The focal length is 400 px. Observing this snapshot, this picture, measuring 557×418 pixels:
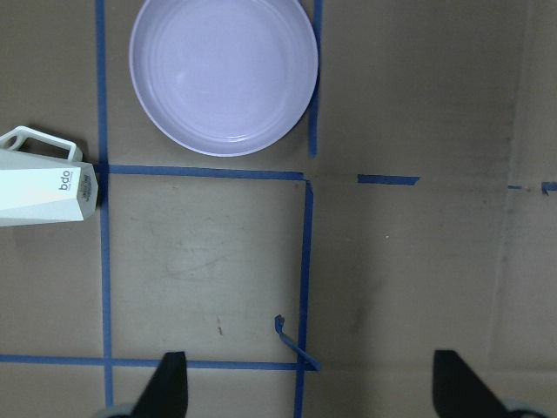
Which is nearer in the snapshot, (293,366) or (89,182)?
(89,182)

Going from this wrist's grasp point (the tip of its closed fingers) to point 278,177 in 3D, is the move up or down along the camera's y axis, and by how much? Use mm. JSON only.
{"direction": "up", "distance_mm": 95}

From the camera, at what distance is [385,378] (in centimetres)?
51.6

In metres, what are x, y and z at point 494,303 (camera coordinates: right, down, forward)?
(0.267, 0.119, 0.505)

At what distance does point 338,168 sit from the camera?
474mm

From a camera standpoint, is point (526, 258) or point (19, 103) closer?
point (19, 103)

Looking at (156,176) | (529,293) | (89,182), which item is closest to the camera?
(89,182)

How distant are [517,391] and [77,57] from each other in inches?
26.72

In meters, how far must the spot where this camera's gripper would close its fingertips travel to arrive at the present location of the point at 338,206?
0.331

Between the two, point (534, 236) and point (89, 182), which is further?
point (534, 236)

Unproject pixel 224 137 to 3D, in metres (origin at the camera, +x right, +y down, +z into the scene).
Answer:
(-0.065, -0.081, 0.456)

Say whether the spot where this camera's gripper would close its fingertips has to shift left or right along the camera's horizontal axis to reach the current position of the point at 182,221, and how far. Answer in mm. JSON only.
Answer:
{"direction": "left", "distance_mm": 131}

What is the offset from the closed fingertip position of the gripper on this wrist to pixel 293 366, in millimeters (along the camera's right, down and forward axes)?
(3, 141, 349)

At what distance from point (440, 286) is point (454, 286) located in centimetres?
1.8

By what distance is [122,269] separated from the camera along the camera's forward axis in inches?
19.13

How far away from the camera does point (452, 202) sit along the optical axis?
0.484 m

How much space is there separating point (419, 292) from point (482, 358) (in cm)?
12.5

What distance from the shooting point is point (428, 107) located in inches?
18.35

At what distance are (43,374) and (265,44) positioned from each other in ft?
1.592

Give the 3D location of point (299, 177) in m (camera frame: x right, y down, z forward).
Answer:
(0.021, -0.037, 0.474)

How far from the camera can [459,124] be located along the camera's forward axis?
470 mm

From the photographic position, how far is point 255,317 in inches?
19.65

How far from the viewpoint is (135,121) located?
0.460 metres

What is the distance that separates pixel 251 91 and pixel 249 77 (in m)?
0.015

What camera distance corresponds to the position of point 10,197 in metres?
0.398

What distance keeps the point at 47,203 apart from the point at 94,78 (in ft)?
0.492

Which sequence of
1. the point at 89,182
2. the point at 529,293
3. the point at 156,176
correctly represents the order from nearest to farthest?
the point at 89,182
the point at 156,176
the point at 529,293
